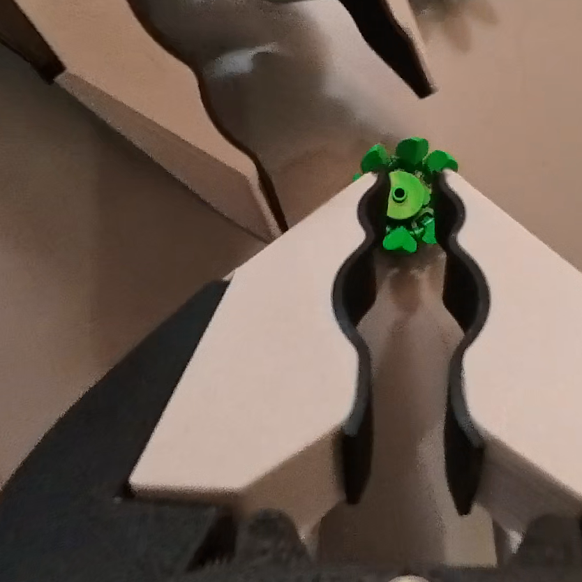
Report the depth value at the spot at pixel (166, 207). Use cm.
20.1
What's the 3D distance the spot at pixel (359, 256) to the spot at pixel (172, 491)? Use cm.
4.8
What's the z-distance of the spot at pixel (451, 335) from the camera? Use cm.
18.1
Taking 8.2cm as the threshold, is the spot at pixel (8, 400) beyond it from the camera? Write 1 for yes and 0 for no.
1
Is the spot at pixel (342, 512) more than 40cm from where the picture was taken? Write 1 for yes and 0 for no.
0
